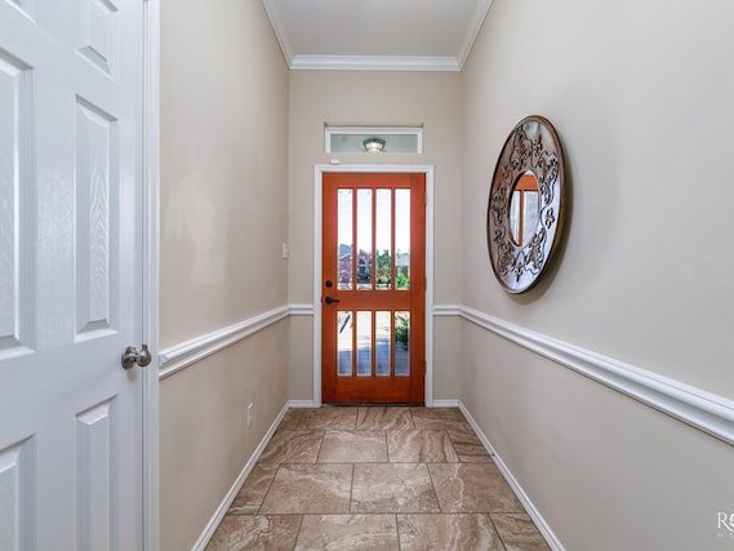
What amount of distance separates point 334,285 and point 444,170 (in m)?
1.36

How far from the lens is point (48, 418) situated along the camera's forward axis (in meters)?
0.82

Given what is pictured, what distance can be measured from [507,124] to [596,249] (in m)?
1.12

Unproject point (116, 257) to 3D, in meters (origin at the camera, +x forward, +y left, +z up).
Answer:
(1.03, 0.70, 0.05)

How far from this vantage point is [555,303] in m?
1.48

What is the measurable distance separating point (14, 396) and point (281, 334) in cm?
218

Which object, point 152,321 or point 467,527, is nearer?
point 152,321

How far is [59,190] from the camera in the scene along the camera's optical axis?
83 centimetres

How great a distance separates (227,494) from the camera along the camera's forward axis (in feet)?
5.82

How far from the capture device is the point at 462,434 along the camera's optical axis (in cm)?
257

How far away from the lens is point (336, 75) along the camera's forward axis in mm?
3092

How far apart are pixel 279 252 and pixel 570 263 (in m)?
2.05

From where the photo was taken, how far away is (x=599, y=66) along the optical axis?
1222mm

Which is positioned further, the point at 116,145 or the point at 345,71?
the point at 345,71

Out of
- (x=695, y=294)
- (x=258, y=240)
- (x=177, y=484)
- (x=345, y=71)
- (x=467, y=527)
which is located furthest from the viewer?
(x=345, y=71)

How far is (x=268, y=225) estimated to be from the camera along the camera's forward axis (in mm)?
2512

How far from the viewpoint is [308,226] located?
3107mm

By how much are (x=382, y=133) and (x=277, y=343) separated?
78.4 inches

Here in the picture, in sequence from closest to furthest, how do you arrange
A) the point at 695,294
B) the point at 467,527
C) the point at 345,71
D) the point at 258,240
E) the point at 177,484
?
the point at 695,294 < the point at 177,484 < the point at 467,527 < the point at 258,240 < the point at 345,71

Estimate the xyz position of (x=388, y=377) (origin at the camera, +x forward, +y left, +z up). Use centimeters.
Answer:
(314, -19, -88)

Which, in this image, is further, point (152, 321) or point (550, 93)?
point (550, 93)

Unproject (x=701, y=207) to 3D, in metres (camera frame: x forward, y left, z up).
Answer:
(0.84, -0.79, 0.16)

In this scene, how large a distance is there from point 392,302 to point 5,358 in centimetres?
258
